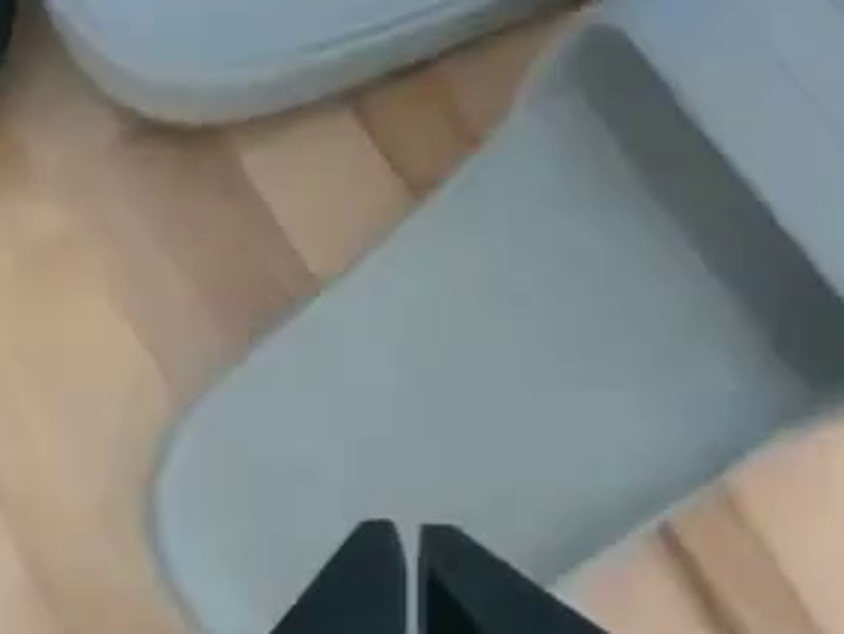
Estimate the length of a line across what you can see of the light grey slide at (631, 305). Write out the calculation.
Real size ≈ 10.1 cm
Edge pixels: (515, 107), (726, 468)
Size in the image = √((726 − 515)² + (468 − 107)²) = 418 px
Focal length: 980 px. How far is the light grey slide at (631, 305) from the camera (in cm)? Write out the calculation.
Depth = focal length × real size / size in the image = 980 × 10.1 / 418 = 23.7 cm
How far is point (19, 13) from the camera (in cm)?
24.4
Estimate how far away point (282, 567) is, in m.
0.222
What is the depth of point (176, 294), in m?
0.234
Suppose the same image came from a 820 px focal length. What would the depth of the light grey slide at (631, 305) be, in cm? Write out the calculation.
Depth = focal length × real size / size in the image = 820 × 10.1 / 418 = 19.8 cm
